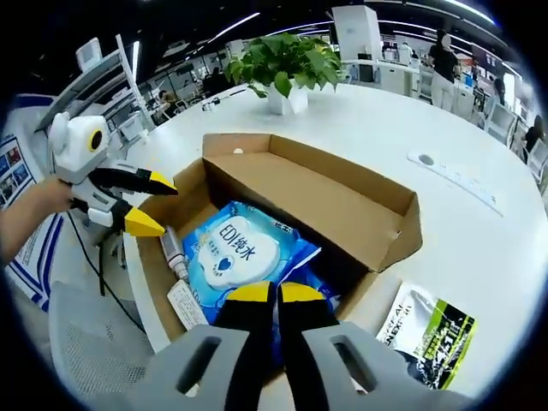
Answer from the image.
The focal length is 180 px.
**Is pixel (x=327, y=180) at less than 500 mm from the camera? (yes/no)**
Yes.

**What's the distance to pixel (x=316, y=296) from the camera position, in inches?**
~3.3 in.

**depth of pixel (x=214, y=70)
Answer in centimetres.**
~487.6 cm.

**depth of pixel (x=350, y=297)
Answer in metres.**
~0.108 m.

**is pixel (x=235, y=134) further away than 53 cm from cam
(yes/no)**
No.

